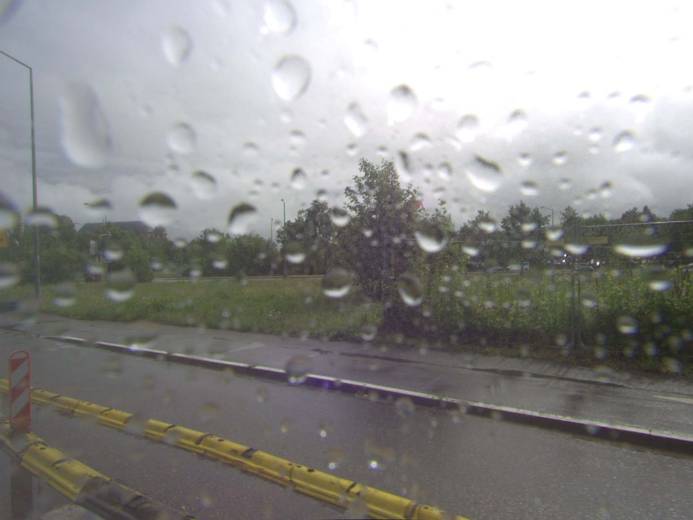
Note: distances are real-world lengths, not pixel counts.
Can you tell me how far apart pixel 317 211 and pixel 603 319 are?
4942 cm

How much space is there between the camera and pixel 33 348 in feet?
13.2

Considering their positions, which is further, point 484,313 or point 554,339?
point 484,313

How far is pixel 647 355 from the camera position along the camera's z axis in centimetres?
582

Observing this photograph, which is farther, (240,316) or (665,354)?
(240,316)

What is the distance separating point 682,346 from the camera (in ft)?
18.6

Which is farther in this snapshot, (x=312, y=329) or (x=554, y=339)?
(x=312, y=329)

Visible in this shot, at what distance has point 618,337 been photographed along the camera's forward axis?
629 cm

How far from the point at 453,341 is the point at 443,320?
3.00 ft

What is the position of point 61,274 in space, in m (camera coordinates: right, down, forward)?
(-24.30, 1.24, 37.80)

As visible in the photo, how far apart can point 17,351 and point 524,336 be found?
671cm

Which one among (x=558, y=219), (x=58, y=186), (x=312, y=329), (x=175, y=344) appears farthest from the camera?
(x=558, y=219)

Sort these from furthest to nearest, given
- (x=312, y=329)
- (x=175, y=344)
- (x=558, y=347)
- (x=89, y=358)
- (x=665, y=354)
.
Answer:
(x=312, y=329) > (x=175, y=344) > (x=89, y=358) > (x=558, y=347) > (x=665, y=354)

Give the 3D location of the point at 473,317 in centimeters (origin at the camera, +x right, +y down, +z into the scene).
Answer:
(229, 100, 754)

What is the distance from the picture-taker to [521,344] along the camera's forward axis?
690 centimetres

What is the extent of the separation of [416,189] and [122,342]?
11.4m

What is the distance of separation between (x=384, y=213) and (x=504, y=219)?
52615 millimetres

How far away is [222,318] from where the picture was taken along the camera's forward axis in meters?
10.6

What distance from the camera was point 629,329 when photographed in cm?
612

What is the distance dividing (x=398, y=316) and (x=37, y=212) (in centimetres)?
1438

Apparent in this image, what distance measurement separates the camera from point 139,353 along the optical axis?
790cm

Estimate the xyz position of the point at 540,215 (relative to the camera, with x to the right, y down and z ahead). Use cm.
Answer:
(2761, -611, 5917)

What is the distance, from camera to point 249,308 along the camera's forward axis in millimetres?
12455
